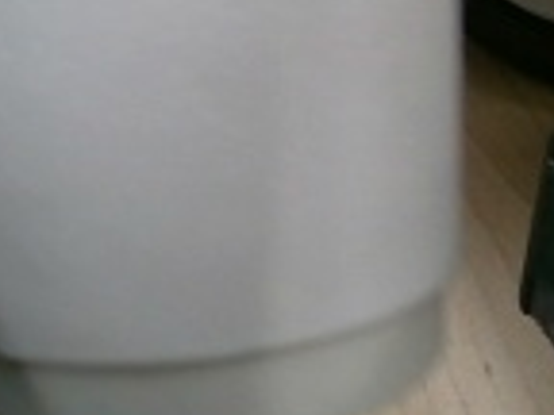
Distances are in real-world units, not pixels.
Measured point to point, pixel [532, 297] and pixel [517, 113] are fifteen centimetres apart.
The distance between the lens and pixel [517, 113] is twenty-four centimetres.
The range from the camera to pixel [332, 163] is ten centimetres.
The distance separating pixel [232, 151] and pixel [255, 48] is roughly one centimetre.
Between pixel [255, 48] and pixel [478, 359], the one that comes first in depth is pixel [255, 48].
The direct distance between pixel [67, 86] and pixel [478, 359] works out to fifteen centimetres.
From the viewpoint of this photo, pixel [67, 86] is nine centimetres away.
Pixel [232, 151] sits nine centimetres from the camera.
